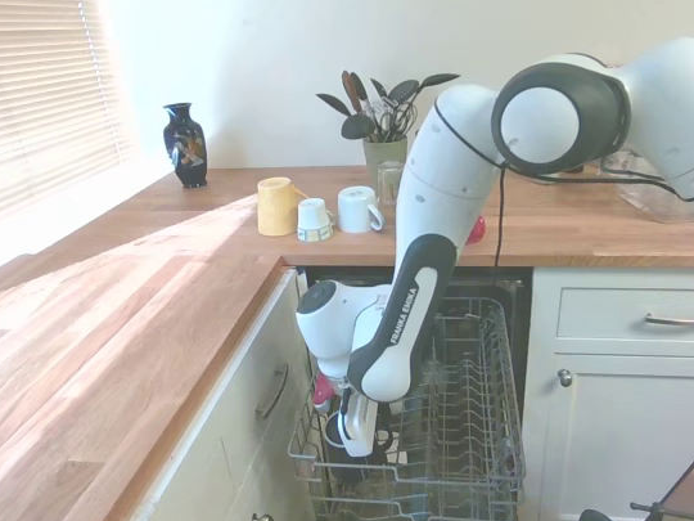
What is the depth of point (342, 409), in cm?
76.1
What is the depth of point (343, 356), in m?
0.761
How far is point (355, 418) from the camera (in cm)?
76.5
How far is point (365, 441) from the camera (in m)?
0.776
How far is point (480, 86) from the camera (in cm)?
57.7
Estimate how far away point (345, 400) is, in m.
0.775
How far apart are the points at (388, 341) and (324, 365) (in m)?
0.182
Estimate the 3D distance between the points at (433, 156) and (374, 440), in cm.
50.6
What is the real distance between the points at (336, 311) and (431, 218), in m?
0.222
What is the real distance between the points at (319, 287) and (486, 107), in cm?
36.2
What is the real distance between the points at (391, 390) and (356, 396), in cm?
15.5
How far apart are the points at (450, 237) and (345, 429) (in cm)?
34.7
